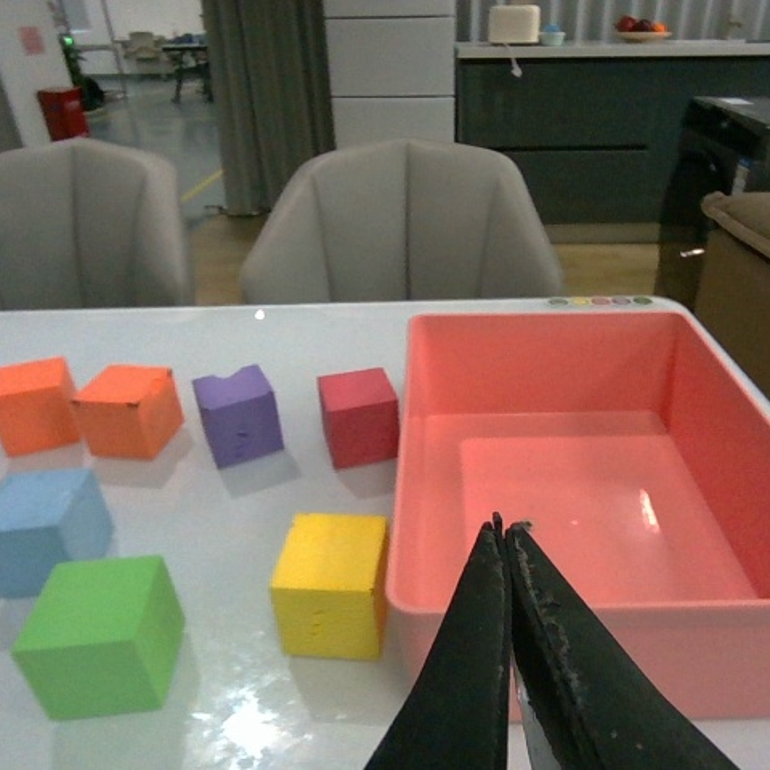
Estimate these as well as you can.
- gripper aperture needed for the green block at (95,650)? Roughly is fine.
- I'd say 4 in.
- Which of the green block at (95,650) and the pink bin is at the greater distance from the camera?
- the pink bin
- From the camera, how far is the blue block at (42,520)? Roughly is fine.
- Roughly 16 in from the viewpoint.
